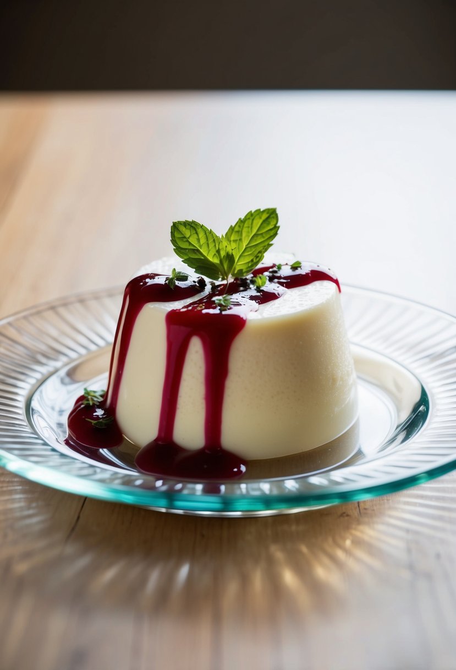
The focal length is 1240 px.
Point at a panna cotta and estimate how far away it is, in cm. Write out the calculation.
Position in the image: (223, 359)
Opposite edges: (83, 452), (338, 281)
Size in pixels = √((338 − 83)² + (452 − 281)²) = 307 px
Actual size ≈ 9.1 cm
Depth = focal length × actual size ÷ size in pixels = 1240 × 9.1 ÷ 307 = 36.8 cm
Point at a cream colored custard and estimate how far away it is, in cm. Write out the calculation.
Position in the image: (259, 380)
Opposite edges: (108, 396), (353, 368)
Size in pixels = √((353 − 108)² + (396 − 368)²) = 247 px
Actual size ≈ 7.3 cm
Depth = focal length × actual size ÷ size in pixels = 1240 × 7.3 ÷ 247 = 36.6 cm
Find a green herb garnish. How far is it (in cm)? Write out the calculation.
Position in the image: (227, 245)
Opposite edges: (176, 253), (276, 233)
Size in pixels = √((276 − 176)² + (253 − 233)²) = 102 px
Actual size ≈ 3.1 cm
Depth = focal length × actual size ÷ size in pixels = 1240 × 3.1 ÷ 102 = 37.7 cm
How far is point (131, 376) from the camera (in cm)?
38.1
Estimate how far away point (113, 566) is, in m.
0.311
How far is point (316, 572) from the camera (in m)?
0.308
